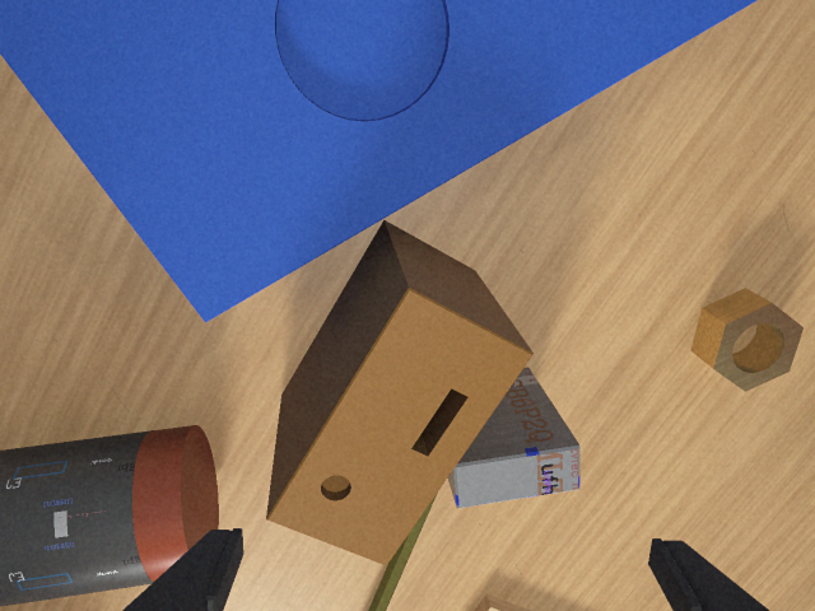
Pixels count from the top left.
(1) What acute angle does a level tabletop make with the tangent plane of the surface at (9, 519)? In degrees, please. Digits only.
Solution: 40
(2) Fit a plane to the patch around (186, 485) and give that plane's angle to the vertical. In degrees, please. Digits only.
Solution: 0
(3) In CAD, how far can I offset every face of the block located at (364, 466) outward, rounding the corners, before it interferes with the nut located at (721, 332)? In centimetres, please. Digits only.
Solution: 9.4
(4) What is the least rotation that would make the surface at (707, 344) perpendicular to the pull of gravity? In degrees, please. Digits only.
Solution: 90
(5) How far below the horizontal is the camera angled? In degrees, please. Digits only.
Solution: 68
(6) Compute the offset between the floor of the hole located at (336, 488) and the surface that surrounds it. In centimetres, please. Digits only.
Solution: 0.4
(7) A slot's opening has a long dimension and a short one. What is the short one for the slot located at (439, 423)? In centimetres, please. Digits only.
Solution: 0.6
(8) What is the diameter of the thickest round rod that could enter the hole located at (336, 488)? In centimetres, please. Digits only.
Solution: 0.8
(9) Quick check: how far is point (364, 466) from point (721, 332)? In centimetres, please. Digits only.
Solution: 14.9
